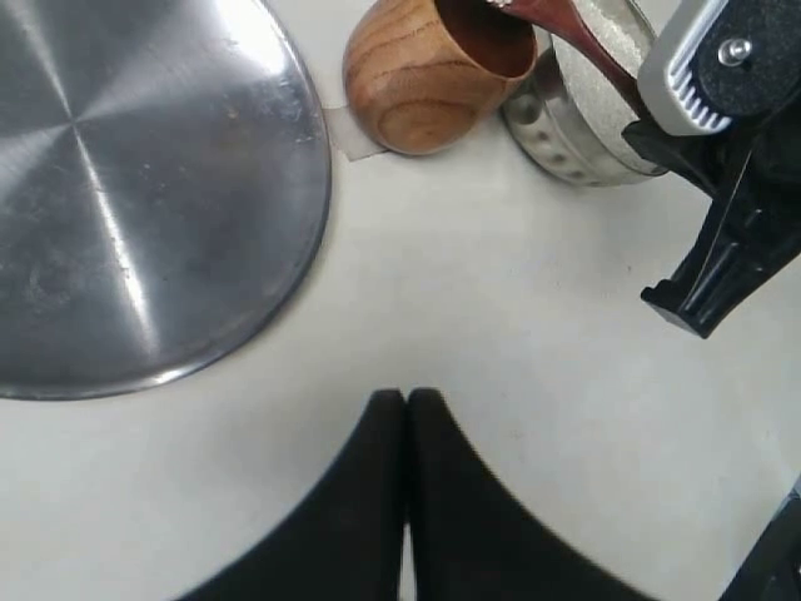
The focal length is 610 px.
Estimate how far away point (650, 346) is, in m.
0.435
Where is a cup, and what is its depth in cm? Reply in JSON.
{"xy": [432, 65], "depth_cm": 26.3}
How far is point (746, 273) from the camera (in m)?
0.201
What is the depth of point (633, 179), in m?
0.369
